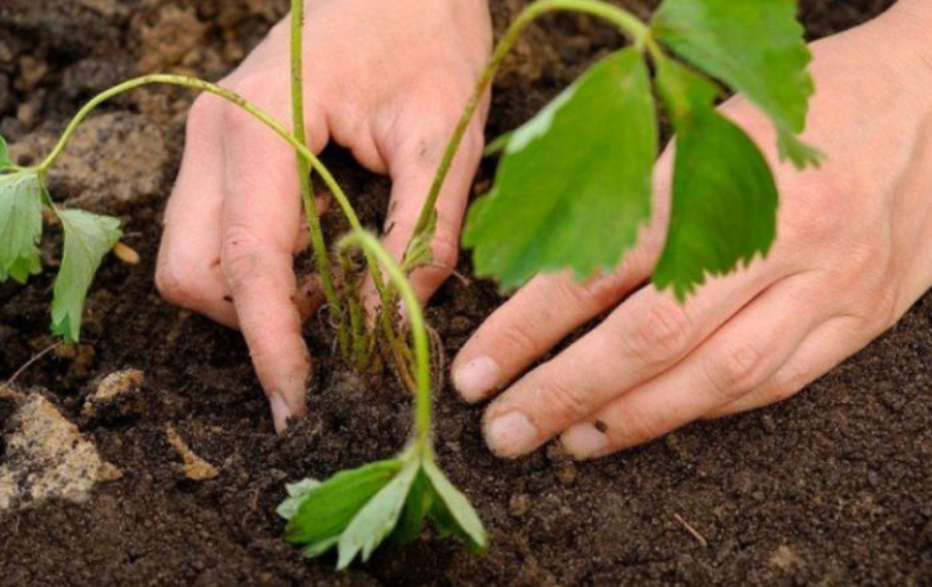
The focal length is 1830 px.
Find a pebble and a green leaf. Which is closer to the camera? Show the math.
Pebble: pixel (116, 395), depth ≈ 48.1 cm
Green leaf: pixel (573, 180), depth ≈ 37.5 cm
Compare the depths: 37.5 < 48.1
Closer to the camera: green leaf
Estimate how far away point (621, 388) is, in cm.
46.8
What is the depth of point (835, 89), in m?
0.496
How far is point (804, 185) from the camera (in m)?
0.476
